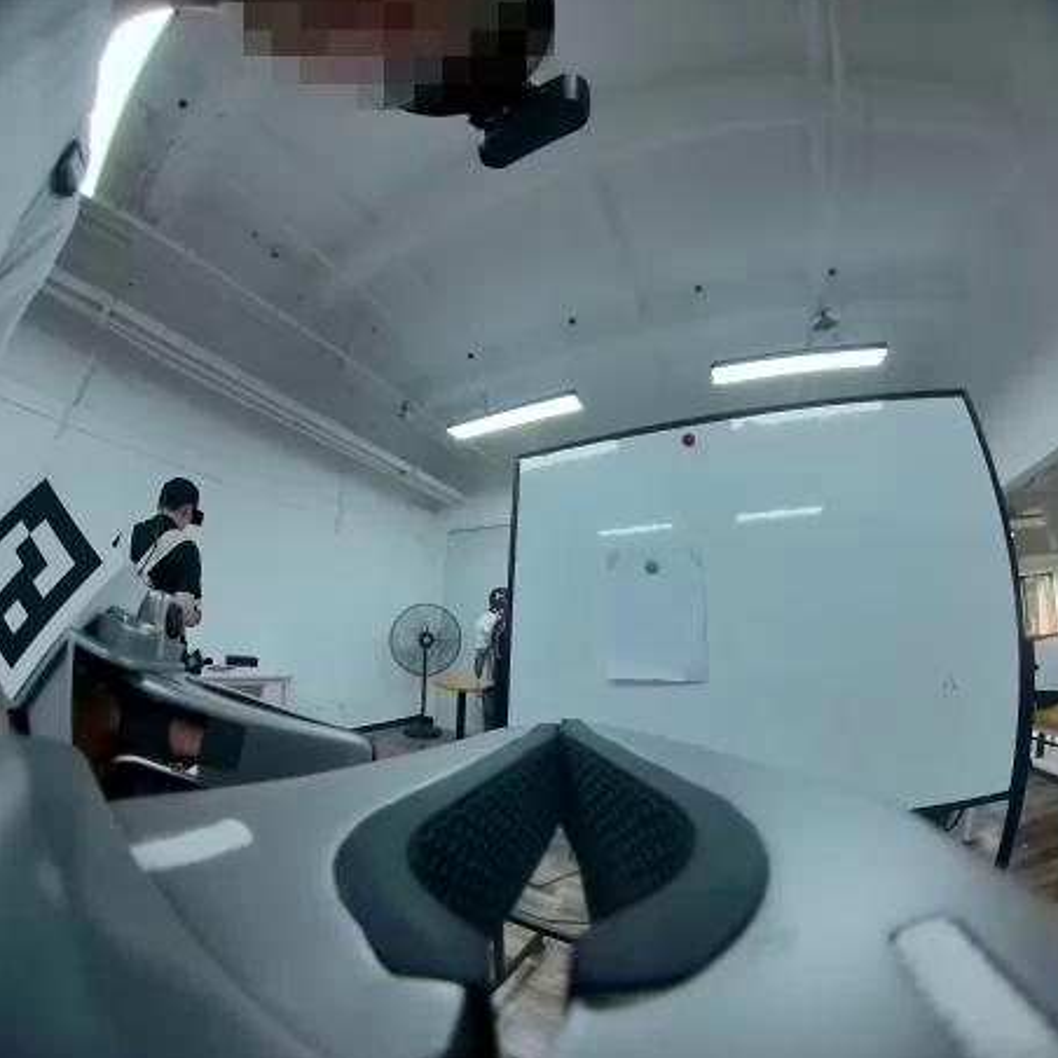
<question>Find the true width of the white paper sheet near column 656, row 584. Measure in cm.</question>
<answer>Looks like 20.9 centimeters.</answer>
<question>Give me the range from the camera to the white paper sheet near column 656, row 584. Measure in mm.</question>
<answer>737 millimeters.</answer>
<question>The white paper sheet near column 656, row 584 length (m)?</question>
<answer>0.294 meters or so.</answer>
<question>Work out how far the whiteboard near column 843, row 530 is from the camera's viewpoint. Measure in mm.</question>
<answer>It's about 589 millimeters away.</answer>
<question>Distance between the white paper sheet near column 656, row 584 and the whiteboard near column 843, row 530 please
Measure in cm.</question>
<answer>About 40.0 centimeters.</answer>
